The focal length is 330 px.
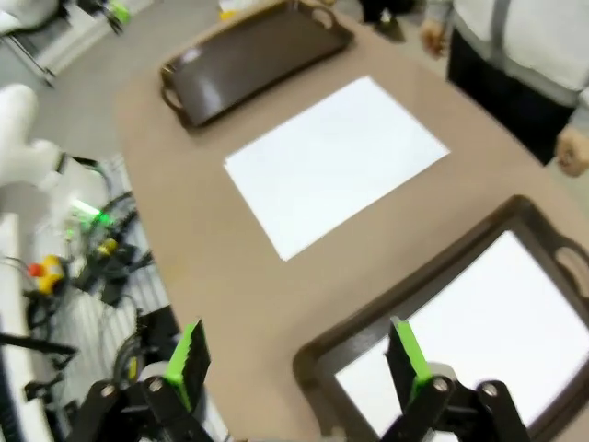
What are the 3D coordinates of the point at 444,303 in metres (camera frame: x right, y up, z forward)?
(0.183, -0.090, 0.378)

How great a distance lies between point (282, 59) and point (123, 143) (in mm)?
392

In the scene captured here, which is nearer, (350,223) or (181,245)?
(350,223)

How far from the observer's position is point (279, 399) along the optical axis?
0.39 m

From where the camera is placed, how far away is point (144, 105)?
0.69m

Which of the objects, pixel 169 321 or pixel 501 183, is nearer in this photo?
pixel 501 183

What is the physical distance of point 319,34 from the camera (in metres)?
0.64

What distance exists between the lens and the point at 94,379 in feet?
1.99

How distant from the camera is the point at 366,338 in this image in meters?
0.39

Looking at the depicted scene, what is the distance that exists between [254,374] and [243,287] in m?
0.12

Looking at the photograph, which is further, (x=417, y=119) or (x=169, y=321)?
(x=169, y=321)

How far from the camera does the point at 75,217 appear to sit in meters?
0.71

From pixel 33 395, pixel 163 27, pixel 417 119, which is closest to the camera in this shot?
pixel 417 119

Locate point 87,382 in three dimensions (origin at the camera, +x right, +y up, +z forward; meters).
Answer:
(-0.486, -0.354, 0.609)

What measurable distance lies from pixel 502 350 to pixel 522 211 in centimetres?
18.8

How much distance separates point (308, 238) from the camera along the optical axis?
463 mm

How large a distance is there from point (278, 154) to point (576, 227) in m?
0.49

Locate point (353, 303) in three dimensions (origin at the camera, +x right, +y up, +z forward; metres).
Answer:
(0.073, -0.093, 0.412)

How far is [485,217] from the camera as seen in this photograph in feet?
1.34

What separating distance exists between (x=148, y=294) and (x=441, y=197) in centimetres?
59.3

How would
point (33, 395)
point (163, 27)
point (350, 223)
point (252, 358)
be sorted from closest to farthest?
point (252, 358), point (350, 223), point (33, 395), point (163, 27)

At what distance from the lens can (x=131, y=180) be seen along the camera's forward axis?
1.973ft

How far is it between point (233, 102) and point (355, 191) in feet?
0.95
